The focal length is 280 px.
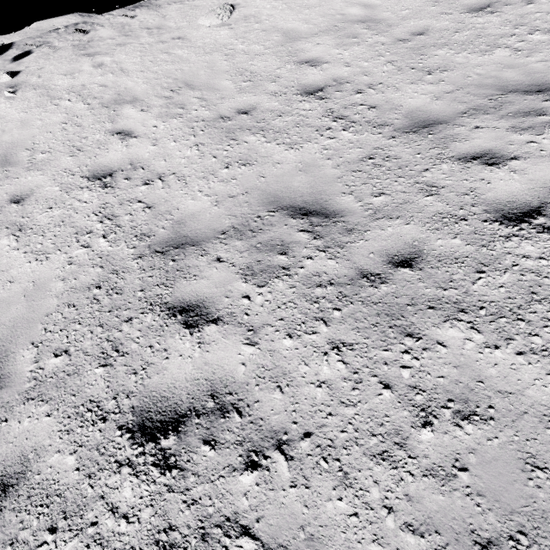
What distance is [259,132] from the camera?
4797 millimetres

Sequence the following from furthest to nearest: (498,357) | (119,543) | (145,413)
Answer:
(145,413)
(498,357)
(119,543)

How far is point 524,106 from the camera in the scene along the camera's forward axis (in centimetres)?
401

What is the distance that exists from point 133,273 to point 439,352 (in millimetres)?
3413

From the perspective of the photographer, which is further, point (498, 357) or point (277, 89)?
point (277, 89)

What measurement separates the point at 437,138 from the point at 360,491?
4.43 m

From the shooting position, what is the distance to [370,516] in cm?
176

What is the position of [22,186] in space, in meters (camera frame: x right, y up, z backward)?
(-4.25, 1.49, -4.64)

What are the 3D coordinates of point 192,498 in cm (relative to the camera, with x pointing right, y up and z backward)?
(-60, -161, -198)

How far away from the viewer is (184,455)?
2.15 meters

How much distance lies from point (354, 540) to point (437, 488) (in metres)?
0.63

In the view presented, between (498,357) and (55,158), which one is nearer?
(498,357)

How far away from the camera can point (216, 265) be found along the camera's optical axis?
3303 millimetres

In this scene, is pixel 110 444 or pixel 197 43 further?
pixel 197 43

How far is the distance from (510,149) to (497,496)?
12.7 ft

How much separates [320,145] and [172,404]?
4186 mm

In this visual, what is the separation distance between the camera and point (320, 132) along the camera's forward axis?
4.66 m

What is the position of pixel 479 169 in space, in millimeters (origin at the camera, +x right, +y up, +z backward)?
(2563, 1322, -3453)

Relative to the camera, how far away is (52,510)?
6.84 feet

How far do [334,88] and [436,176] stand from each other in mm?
2969

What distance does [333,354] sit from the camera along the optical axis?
2.41 meters

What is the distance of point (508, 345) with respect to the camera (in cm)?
221

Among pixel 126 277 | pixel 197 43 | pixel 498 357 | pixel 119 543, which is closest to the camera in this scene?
pixel 119 543
